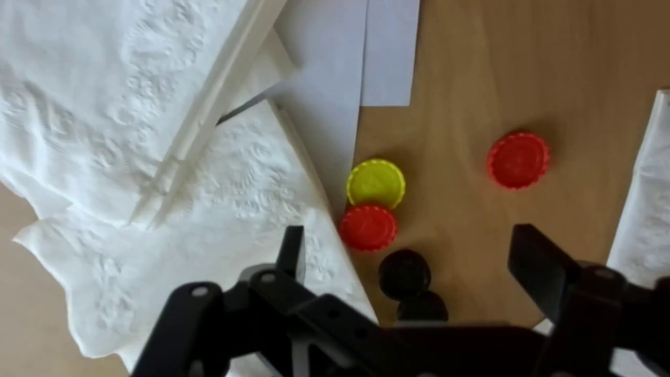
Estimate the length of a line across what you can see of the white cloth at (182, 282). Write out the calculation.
Actual span ≈ 16.0 cm
Opposite edges: (75, 339), (327, 205)
Span in the image = sqrt((327 - 75)^2 + (339 - 205)^2) = 285 px
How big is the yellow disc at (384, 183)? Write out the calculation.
Actual span ≈ 3.1 cm
Opposite edges: (348, 179), (404, 186)
Span in the image = sqrt((404 - 348)^2 + (186 - 179)^2) = 56 px
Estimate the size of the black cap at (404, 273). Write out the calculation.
Actual span ≈ 3.0 cm
Opposite edges: (379, 282), (428, 266)
Span in the image = sqrt((428 - 379)^2 + (282 - 266)^2) = 52 px
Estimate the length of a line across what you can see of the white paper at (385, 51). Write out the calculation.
Actual span ≈ 2.4 cm
Opposite edges: (365, 50), (414, 54)
Span in the image = sqrt((414 - 365)^2 + (54 - 50)^2) = 49 px
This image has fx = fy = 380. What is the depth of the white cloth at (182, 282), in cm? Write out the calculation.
Distance from the camera = focal length * actual span / span in the image = 380 * 16.0 / 285 = 21.3 cm
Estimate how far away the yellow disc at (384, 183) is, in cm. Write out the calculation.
Distance from the camera = focal length * actual span / span in the image = 380 * 3.1 / 56 = 21.0 cm
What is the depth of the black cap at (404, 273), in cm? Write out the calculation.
Distance from the camera = focal length * actual span / span in the image = 380 * 3.0 / 52 = 21.9 cm
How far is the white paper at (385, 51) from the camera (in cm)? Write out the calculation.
Distance from the camera = focal length * actual span / span in the image = 380 * 2.4 / 49 = 18.6 cm
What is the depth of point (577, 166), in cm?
20.8
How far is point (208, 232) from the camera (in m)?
0.206
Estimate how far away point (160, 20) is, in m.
0.161
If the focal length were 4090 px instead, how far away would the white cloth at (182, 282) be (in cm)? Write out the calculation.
Distance from the camera = focal length * actual span / span in the image = 4090 * 16.0 / 285 = 229.6 cm
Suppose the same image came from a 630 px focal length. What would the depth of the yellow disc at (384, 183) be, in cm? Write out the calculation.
Distance from the camera = focal length * actual span / span in the image = 630 * 3.1 / 56 = 34.9 cm
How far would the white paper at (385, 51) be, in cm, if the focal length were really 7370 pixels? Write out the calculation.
Distance from the camera = focal length * actual span / span in the image = 7370 * 2.4 / 49 = 361.0 cm
